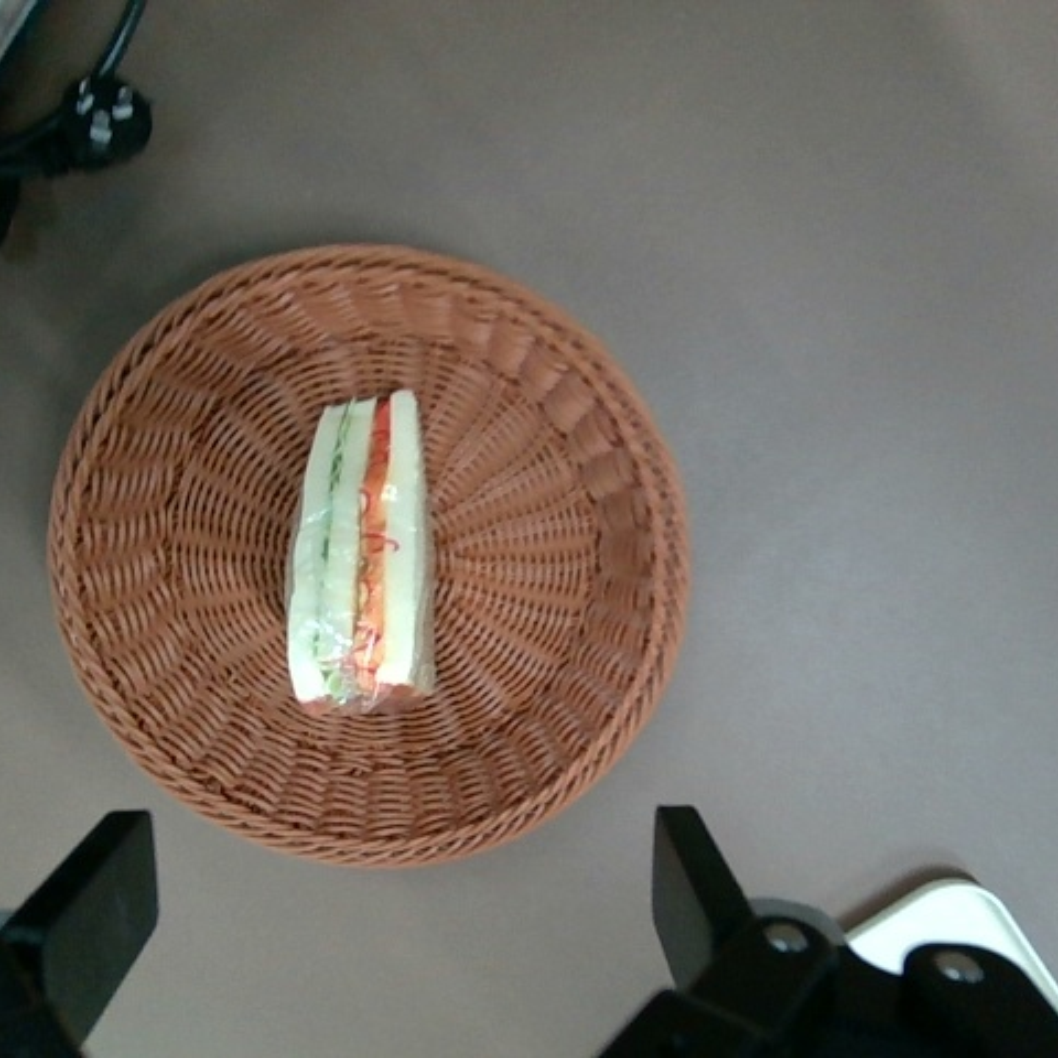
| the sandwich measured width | 0.059 m |
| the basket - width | 0.296 m |
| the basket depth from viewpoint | 0.421 m |
